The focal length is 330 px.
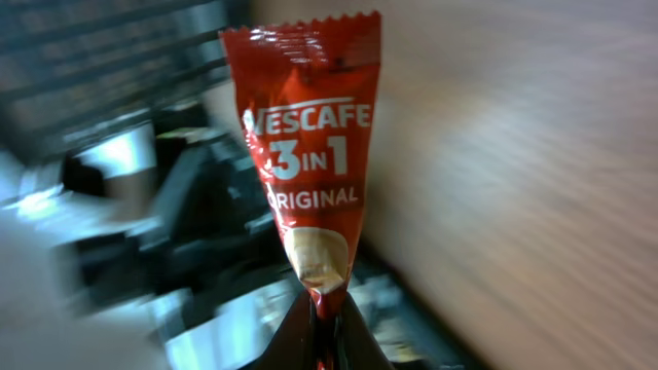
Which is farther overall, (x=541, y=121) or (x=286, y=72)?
(x=541, y=121)

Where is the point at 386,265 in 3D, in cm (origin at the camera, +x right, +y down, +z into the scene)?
(7.0, 9.5, 38.8)

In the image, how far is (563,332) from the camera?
0.212 metres

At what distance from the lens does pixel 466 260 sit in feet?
0.870

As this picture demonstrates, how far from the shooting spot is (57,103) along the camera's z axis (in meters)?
0.312

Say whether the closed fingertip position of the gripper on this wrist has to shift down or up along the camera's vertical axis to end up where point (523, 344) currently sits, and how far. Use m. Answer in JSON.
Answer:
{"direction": "down", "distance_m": 0.087}

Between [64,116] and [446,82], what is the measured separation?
347mm

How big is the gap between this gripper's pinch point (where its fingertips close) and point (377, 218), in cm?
27.2

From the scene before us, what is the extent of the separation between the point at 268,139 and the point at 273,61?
17 mm

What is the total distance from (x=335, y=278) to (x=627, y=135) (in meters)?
0.144

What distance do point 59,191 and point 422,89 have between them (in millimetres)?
263

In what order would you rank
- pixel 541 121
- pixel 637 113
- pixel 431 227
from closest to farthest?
1. pixel 637 113
2. pixel 541 121
3. pixel 431 227

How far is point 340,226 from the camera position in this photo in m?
0.074

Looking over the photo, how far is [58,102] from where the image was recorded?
312 millimetres

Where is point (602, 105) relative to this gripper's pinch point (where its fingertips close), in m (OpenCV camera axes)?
(0.118, -0.068, 0.045)

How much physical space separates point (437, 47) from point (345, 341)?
0.187m

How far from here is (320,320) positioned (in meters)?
0.076

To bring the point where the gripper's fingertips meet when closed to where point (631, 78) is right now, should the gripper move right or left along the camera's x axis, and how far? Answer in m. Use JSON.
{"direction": "right", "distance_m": 0.119}

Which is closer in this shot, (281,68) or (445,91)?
(281,68)

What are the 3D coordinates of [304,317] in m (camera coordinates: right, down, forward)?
(-0.005, 0.030, 0.074)

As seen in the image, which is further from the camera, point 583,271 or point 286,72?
point 583,271

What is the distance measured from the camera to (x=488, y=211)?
221mm

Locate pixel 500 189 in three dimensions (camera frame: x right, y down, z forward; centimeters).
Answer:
(10.7, 0.4, 20.5)

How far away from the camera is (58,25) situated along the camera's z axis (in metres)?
0.285

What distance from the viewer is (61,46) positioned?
0.962ft

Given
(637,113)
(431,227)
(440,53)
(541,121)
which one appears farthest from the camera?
(431,227)

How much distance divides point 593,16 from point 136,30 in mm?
354
